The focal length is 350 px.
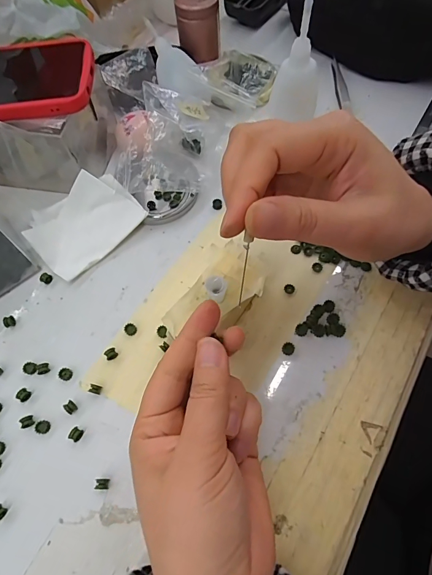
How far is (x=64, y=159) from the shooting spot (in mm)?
292

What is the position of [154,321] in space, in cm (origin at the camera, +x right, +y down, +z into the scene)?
(-4.7, 2.6, 27.2)

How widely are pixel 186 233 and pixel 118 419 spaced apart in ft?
0.519

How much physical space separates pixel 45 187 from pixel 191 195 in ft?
0.453

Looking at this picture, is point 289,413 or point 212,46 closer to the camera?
point 289,413

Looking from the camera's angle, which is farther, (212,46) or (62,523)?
(212,46)

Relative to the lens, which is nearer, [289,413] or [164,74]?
[289,413]

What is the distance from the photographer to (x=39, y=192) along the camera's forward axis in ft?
1.095

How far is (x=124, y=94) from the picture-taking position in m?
0.353

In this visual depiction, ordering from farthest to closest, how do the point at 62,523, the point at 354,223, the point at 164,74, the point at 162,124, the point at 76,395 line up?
the point at 164,74, the point at 162,124, the point at 76,395, the point at 62,523, the point at 354,223

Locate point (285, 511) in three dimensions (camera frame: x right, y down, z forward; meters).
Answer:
(0.043, 0.137, 0.216)

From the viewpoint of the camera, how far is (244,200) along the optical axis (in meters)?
0.155

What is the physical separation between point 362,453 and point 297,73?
0.983 ft

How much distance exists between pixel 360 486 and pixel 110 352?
18.7cm

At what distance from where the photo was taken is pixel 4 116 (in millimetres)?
270

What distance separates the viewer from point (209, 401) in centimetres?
16.8

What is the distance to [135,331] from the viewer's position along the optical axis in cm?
27.0

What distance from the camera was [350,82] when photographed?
0.381 meters

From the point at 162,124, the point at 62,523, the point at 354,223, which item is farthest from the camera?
the point at 162,124

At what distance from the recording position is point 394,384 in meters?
0.244

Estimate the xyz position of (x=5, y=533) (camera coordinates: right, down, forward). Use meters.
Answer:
(-0.130, 0.152, 0.218)

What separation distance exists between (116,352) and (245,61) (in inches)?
12.98

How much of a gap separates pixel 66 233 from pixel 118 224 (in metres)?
0.045
